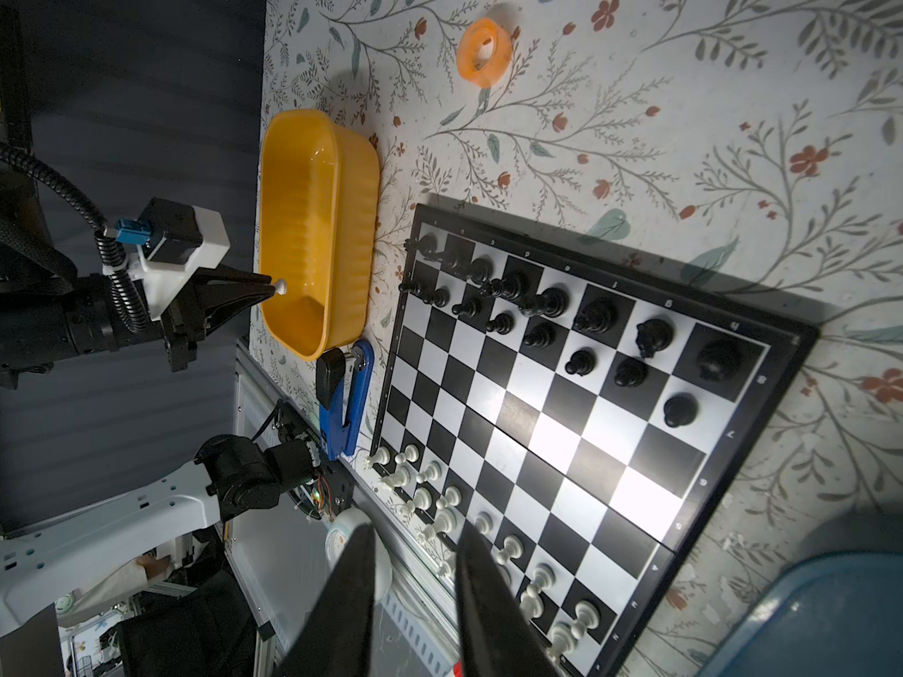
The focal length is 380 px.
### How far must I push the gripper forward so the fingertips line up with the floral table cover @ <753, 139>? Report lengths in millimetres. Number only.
156

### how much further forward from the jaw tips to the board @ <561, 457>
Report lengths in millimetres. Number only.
145

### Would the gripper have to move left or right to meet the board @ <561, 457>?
right

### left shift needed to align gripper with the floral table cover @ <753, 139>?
no

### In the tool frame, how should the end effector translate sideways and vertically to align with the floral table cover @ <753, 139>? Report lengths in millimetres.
right by 179, up by 82

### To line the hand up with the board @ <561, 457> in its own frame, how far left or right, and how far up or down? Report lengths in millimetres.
right by 108, down by 114

